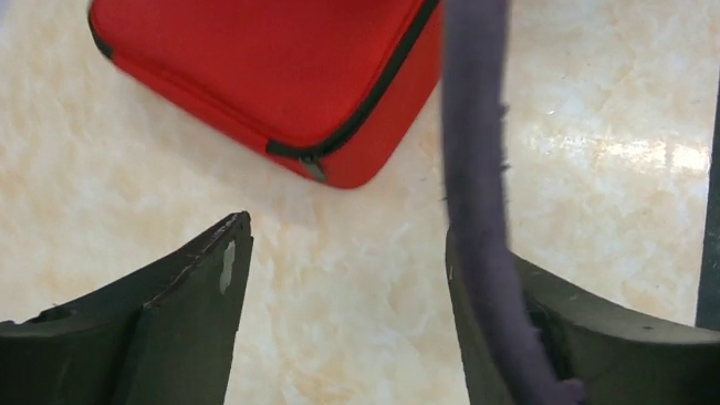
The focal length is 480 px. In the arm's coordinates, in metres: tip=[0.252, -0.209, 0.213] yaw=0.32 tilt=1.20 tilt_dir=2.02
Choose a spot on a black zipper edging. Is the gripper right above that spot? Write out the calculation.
Black zipper edging: at (311, 153)
Spot straight below the gripper: (436, 278)
Gap right in the picture ≈ -0.057 m
Gap up in the picture ≈ 0.067 m
Picture right, in the arm's axes = (cos(yaw), sin(yaw)) = (cos(0.32), sin(0.32)) = (0.949, 0.315)
Picture up, in the arm's axes = (-sin(yaw), cos(yaw)) = (-0.315, 0.949)
Move = gap right × picture right + gap up × picture up = -0.057 × (0.949, 0.315) + 0.067 × (-0.315, 0.949) = (-0.075, 0.046) m
New position = tip + move = (0.252, -0.209) + (-0.075, 0.046) = (0.177, -0.163) m
Distance to move = √((-0.075)² + 0.046²) = 0.088 m
Lined up (within 0.02 m)? 0.088 ≥ 0.02, so no
